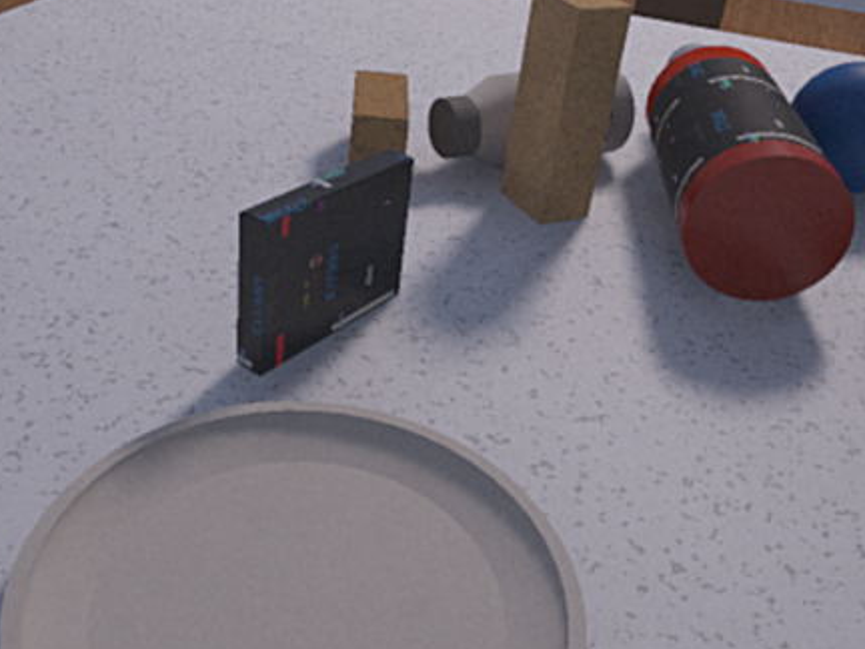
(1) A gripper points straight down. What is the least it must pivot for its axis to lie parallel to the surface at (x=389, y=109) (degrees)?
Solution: 89°
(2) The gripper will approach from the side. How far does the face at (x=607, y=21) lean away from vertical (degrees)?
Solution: 0°
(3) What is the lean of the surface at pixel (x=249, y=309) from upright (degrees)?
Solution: 0°
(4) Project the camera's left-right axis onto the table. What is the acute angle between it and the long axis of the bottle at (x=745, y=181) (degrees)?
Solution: 86°
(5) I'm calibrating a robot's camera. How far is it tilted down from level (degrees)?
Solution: 33°
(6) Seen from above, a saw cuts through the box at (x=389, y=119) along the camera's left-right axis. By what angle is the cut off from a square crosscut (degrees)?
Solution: 6°
